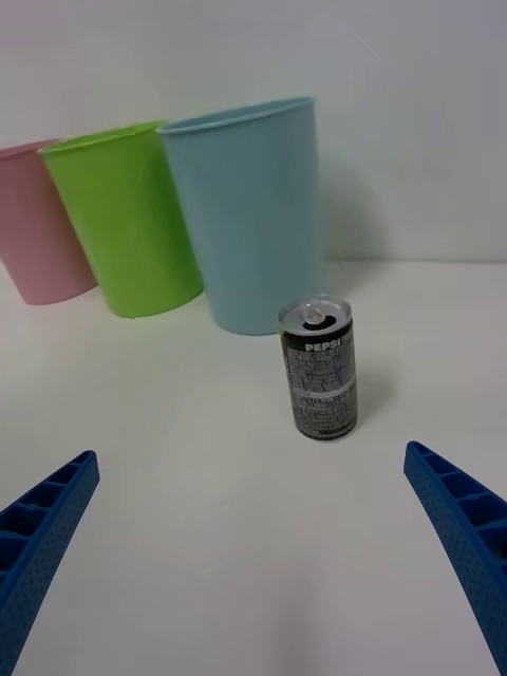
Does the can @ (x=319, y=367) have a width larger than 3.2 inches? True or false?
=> False
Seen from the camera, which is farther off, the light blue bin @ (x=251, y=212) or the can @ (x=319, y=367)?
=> The light blue bin
